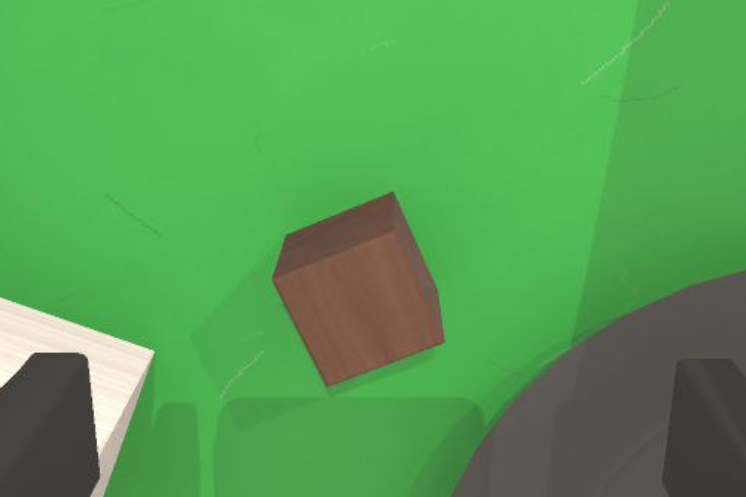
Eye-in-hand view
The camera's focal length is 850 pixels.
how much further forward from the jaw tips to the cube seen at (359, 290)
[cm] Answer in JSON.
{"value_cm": 5.5}
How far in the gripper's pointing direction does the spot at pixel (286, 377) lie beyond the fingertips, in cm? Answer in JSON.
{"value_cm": 8.2}
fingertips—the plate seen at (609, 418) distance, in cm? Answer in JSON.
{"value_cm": 10.0}
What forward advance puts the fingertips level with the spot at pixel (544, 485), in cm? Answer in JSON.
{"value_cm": 7.1}
